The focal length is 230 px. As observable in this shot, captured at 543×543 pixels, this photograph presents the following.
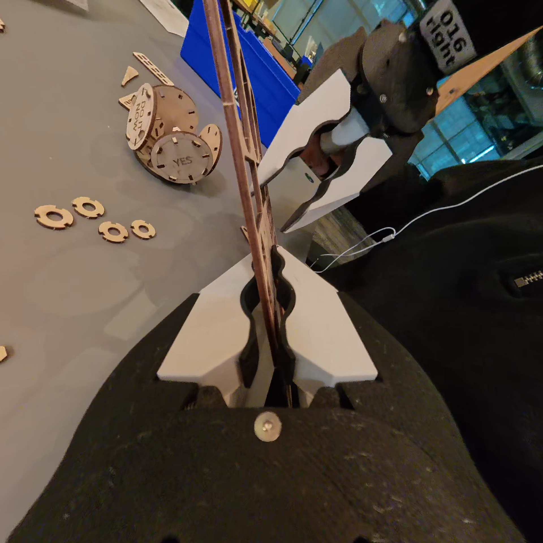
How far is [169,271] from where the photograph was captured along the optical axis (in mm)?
179

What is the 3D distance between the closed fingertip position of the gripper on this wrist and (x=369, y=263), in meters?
0.17

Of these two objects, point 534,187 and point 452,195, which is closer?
point 534,187

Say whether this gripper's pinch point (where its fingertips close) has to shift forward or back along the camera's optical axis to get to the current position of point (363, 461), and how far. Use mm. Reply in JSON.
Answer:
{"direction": "back", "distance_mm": 108}

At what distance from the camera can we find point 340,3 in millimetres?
4672

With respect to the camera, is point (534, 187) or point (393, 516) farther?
point (534, 187)

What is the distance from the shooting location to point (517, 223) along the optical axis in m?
0.20

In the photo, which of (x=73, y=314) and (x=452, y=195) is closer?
(x=73, y=314)

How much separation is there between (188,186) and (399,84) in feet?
0.68

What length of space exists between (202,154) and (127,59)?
234mm

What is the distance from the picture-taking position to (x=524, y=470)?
0.12m

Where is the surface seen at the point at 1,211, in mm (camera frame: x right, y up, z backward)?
(-151, 34, -127)

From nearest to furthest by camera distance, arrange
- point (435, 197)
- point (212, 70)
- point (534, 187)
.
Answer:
point (534, 187)
point (435, 197)
point (212, 70)

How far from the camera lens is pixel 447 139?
4.83 metres

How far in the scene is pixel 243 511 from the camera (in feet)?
0.13

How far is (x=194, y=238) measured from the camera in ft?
0.71

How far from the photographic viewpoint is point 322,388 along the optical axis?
6.1 centimetres

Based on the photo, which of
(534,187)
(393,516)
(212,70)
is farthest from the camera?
(212,70)

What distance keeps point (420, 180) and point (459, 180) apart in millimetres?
47

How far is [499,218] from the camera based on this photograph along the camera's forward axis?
0.21m

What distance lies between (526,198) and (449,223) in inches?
2.35

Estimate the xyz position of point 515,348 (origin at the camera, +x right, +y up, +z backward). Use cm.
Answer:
(16.2, -5.1, -15.1)

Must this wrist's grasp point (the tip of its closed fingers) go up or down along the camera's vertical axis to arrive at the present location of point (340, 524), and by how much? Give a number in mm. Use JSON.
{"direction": "down", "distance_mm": 57}

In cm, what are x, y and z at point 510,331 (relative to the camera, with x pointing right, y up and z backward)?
(16.6, -4.2, -15.8)

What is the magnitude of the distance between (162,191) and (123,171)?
33mm

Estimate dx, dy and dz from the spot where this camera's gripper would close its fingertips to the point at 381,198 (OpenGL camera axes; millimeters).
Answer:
(161, 91, -180)

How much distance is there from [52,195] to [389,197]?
367mm
